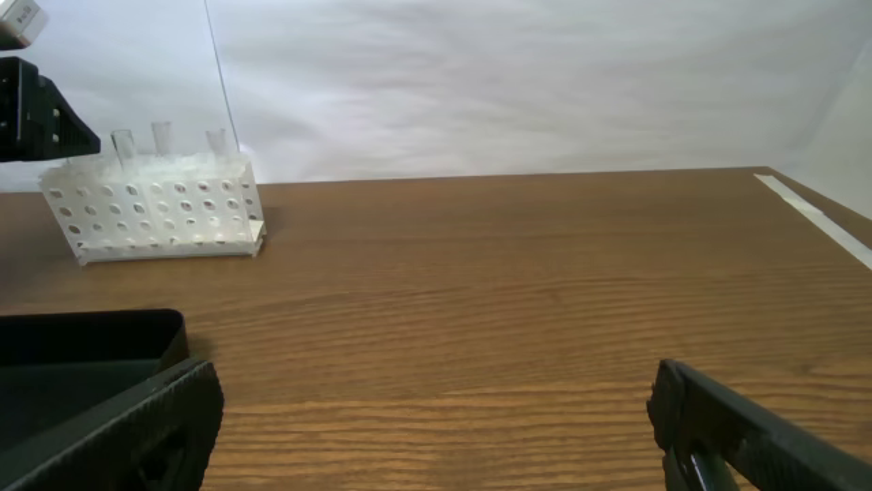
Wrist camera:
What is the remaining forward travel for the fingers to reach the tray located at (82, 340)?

Approximately 143 millimetres.

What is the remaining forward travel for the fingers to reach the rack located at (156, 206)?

Approximately 287 millimetres.

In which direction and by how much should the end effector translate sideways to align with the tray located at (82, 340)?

Left 264 millimetres.

